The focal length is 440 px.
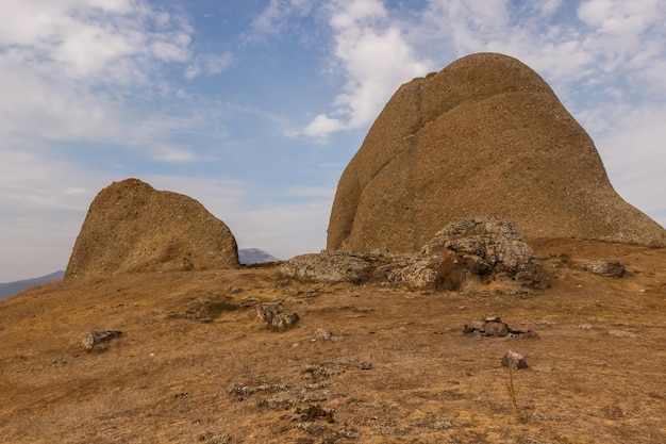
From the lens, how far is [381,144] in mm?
46906

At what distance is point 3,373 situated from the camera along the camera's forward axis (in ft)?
47.1

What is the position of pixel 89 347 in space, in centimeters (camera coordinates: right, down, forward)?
(-861, 445, 1570)

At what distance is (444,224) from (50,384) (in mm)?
31335

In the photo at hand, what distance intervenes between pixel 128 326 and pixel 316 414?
44.5 feet

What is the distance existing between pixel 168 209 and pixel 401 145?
75.7 feet

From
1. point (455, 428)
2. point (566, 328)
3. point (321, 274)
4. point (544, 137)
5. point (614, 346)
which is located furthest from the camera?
point (544, 137)

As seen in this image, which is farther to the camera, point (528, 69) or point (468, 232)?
point (528, 69)

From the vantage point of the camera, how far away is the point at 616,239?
33.7 meters

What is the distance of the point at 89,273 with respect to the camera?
33938 millimetres

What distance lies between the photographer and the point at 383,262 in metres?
24.6

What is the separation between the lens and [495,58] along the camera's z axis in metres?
44.0

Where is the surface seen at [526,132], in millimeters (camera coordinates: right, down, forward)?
(16908, -7825, 38781)

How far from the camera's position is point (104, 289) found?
25.7 m

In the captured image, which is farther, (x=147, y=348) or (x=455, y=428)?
(x=147, y=348)

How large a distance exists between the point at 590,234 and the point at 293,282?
24.4m

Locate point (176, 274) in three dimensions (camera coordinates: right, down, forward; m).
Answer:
(-9.69, 3.22, 27.34)

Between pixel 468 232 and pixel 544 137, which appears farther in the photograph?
pixel 544 137

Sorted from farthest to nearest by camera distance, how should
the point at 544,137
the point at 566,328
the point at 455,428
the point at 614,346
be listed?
the point at 544,137 > the point at 566,328 > the point at 614,346 > the point at 455,428

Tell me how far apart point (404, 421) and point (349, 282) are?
14851mm

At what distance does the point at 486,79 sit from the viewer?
140ft

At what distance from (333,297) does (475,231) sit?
886 centimetres

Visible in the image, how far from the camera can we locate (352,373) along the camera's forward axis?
31.7 feet
